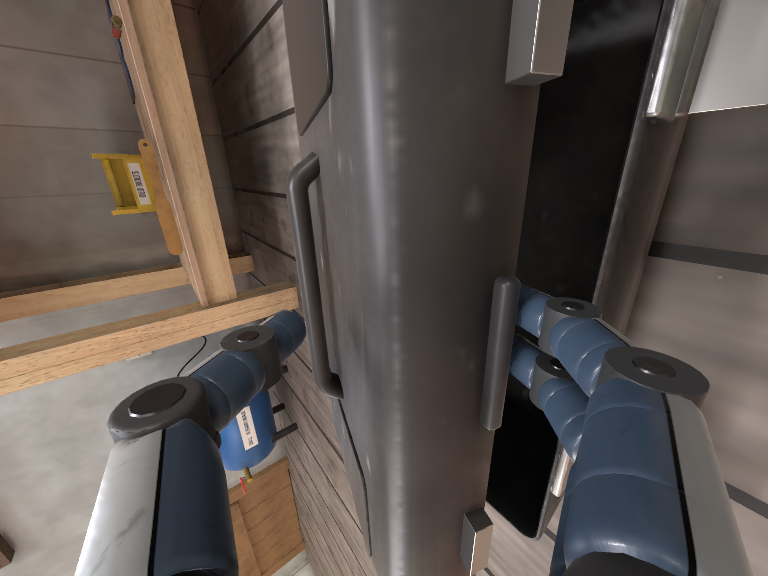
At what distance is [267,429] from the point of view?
4.003ft

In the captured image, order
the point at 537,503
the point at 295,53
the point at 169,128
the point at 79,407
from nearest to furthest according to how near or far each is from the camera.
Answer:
the point at 295,53 < the point at 537,503 < the point at 169,128 < the point at 79,407

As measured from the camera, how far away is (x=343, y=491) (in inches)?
39.88

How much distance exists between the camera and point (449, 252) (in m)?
0.097

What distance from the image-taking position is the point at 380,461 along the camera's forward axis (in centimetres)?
13.2

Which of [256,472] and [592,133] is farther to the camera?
[256,472]

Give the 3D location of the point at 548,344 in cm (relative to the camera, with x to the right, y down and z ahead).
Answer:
(5.5, 1.9, 9.8)

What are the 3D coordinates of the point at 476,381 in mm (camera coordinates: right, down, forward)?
(38, 39, 121)

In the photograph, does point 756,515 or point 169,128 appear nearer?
point 756,515

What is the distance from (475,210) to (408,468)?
0.362ft

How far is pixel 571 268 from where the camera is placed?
264 mm

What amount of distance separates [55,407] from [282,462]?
108.4 centimetres

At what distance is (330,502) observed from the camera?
1.197 metres

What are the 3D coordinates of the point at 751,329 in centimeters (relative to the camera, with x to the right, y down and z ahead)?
(24.2, 2.7, 19.2)

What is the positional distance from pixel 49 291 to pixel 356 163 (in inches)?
50.43

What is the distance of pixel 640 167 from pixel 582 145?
122 mm

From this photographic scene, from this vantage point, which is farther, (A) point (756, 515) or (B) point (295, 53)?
(A) point (756, 515)

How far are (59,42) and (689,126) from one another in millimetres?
1424

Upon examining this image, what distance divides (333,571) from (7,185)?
2060mm

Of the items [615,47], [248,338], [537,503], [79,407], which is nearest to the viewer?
[248,338]

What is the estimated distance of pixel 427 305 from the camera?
3.98 inches

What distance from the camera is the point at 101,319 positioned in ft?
3.471

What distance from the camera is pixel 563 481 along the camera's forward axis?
0.189 meters
